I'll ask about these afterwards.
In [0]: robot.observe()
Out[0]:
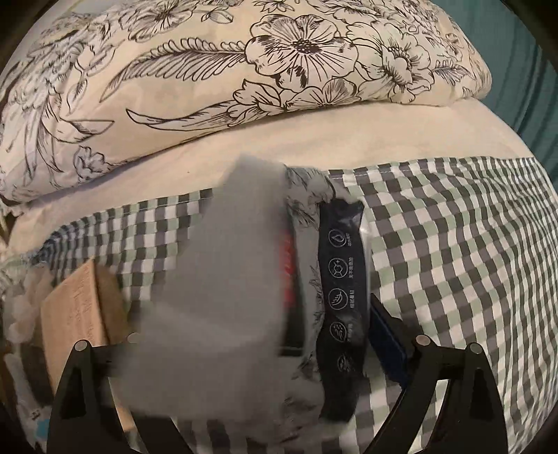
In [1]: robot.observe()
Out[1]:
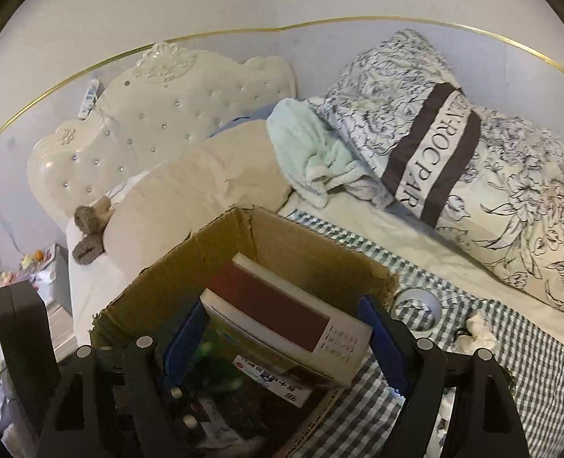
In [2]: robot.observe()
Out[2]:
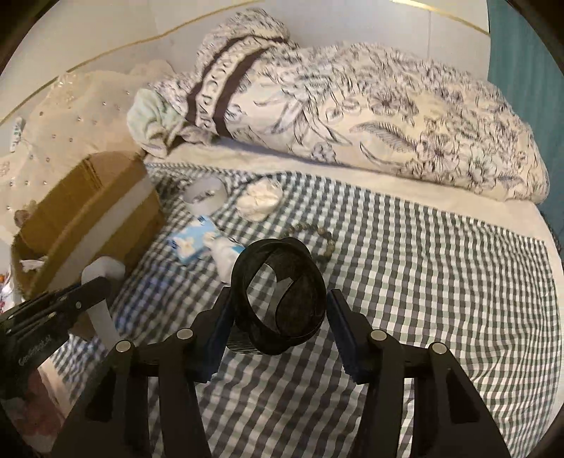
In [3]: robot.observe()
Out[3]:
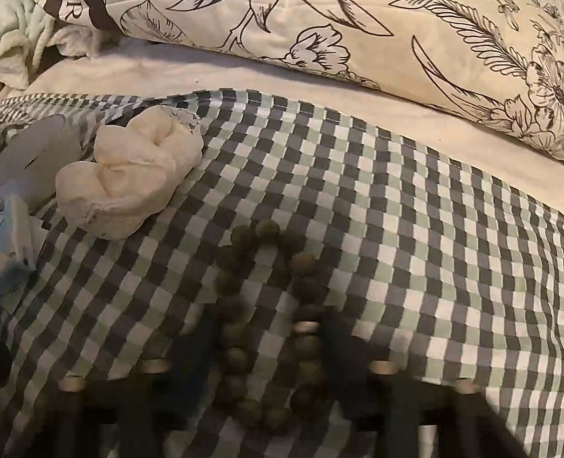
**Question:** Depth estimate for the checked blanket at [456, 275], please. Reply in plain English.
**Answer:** 13.0 cm, roughly.

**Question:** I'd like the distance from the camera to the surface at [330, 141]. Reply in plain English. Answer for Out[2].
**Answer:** That's 37.9 cm.

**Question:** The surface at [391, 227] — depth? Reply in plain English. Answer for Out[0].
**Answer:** Looks like 12.0 cm.

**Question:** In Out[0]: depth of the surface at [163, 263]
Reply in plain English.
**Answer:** The surface at [163, 263] sits about 12.7 cm away.

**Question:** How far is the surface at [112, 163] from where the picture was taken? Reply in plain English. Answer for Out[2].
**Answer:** Close to 29.4 cm.

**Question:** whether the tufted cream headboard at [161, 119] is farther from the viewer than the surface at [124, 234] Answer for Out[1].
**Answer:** yes

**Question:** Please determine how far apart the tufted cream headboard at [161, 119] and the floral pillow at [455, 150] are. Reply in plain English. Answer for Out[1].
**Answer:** roughly 109.6 cm

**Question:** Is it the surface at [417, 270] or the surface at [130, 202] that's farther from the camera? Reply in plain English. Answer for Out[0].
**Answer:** The surface at [130, 202] is further away.

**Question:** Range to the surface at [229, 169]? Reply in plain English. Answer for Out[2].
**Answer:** 45.0 cm or so.

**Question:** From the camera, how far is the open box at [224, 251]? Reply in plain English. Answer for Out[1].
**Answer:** It's 32.0 cm away.

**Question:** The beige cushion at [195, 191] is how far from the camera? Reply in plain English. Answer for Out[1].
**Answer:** Estimated at 45.6 cm.

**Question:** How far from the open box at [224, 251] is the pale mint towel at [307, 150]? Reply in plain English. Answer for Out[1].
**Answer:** They're about 32.4 cm apart.

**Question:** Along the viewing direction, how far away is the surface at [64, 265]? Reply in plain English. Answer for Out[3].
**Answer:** Roughly 12.4 cm from the viewpoint.

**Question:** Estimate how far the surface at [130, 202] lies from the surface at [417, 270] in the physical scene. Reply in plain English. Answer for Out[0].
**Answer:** Somewhere around 22.4 cm.

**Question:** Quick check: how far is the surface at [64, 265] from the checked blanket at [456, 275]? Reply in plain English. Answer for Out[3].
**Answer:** Looks like 21.1 cm.

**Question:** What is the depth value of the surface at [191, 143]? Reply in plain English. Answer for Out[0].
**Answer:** 18.6 cm from the camera.

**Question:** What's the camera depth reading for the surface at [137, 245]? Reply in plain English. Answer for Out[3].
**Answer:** Roughly 13.2 cm from the viewpoint.

